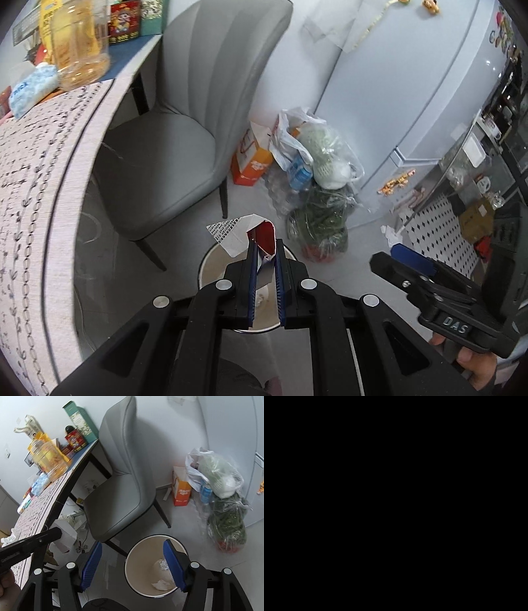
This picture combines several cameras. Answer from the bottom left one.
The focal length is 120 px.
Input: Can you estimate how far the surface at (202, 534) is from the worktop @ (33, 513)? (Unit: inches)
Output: 39.5 inches.
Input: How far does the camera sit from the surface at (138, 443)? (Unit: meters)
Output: 0.425 meters.
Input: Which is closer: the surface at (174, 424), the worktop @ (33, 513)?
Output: The worktop @ (33, 513).
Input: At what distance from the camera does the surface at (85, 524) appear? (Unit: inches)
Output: 52.1 inches.
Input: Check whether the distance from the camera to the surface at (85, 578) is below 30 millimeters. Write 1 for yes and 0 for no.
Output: 0
